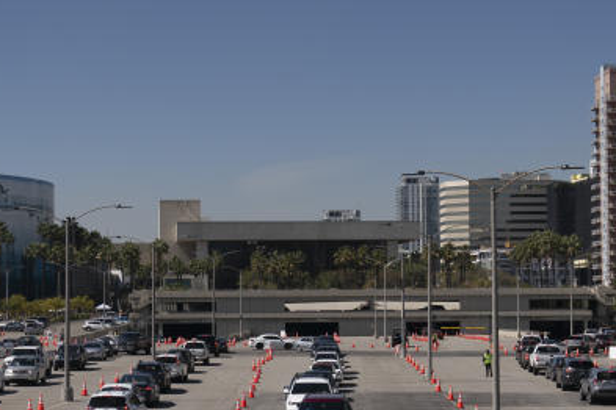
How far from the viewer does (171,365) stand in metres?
63.2

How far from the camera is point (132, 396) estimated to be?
40.9 metres

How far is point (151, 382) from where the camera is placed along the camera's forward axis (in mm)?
50693

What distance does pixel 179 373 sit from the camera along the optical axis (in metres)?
63.4

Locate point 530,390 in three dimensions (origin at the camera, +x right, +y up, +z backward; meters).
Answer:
(10.87, -9.10, -57.63)

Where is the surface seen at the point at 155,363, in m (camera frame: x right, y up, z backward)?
(-7.48, -7.85, -58.00)

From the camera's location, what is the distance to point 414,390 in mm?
57919

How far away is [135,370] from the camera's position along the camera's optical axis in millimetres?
55031

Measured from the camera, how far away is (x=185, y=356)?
7093 cm

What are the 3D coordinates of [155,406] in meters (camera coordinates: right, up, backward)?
(-6.40, -8.50, -49.57)

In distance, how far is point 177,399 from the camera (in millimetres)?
53219

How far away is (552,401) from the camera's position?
170 feet
